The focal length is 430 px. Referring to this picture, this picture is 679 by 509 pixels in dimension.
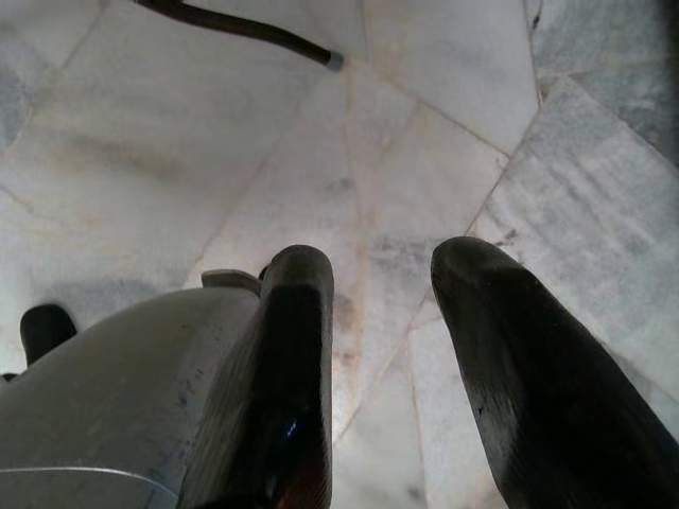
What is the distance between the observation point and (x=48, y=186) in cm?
62.1

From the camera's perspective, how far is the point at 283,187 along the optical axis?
2.093 feet

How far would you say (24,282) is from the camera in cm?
61.8

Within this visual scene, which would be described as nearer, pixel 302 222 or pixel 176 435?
pixel 176 435

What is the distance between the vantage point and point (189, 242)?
2.063 feet

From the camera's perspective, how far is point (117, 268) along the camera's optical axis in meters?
0.623

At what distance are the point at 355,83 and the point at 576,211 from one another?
0.399 metres

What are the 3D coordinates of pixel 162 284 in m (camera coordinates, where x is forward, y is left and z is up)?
(0.626, 0.261, -0.052)

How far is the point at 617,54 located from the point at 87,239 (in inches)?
34.08

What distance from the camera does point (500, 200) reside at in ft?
2.177

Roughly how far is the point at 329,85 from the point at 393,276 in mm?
303

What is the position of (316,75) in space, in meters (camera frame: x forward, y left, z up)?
(0.643, 0.037, 0.261)

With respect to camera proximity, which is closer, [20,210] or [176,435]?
[176,435]

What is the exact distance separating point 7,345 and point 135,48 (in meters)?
0.471

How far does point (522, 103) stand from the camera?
66.8cm

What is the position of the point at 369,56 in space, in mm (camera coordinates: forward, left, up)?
(650, -43, 293)

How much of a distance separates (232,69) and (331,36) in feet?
0.515

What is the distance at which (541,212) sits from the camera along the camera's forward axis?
669 mm

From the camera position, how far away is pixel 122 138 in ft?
2.053

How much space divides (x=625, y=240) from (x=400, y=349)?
15.69 inches
